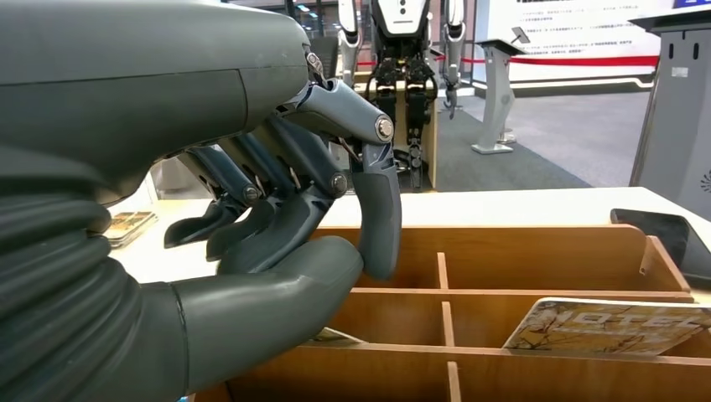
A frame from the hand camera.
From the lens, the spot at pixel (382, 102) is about 204.4 centimeters away.
